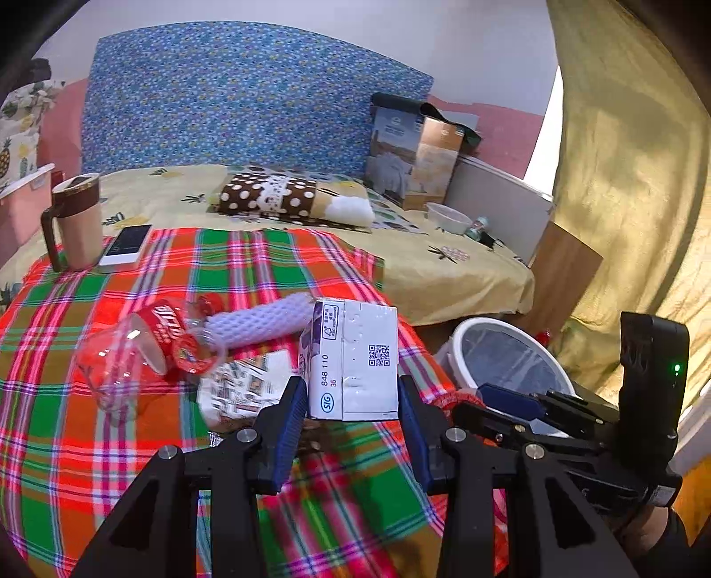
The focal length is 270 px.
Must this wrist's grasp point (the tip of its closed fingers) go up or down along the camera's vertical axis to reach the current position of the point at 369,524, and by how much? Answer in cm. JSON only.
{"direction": "down", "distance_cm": 11.3}

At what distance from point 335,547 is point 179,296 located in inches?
11.60

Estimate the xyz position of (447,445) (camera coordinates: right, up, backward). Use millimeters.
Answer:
(28, -39, -70)

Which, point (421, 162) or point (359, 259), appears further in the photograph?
point (421, 162)

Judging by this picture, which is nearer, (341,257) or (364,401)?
(364,401)

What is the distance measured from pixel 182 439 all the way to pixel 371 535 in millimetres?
155

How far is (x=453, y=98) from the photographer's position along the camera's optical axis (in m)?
1.237

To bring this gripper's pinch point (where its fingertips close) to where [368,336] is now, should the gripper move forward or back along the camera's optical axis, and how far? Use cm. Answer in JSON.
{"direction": "back", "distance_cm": 2.0}

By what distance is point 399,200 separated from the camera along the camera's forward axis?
1.274 m

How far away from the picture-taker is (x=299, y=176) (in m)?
1.220

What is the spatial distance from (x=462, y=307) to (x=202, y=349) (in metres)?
0.834

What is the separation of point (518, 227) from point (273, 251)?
1138 mm

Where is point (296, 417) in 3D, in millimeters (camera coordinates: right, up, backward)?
(-21, -39, -95)

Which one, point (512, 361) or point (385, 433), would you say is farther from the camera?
point (512, 361)

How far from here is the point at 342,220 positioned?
79.4 cm

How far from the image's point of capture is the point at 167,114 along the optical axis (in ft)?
2.656

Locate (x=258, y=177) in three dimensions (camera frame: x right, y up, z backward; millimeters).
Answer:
(-309, 441, -783)

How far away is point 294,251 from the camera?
16.75 inches

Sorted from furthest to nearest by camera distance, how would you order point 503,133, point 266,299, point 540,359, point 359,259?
point 503,133, point 359,259, point 540,359, point 266,299

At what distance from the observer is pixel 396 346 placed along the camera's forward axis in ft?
0.373

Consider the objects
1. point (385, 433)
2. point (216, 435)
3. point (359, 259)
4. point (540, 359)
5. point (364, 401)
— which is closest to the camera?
point (364, 401)

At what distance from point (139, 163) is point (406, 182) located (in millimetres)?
1348

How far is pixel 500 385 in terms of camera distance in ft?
1.483

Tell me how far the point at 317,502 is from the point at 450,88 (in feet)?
6.584

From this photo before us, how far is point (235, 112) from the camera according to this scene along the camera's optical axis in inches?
38.38

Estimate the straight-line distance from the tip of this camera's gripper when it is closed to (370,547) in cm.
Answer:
12.5

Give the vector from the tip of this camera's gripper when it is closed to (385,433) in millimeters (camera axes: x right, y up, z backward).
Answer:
(28, -69, -88)
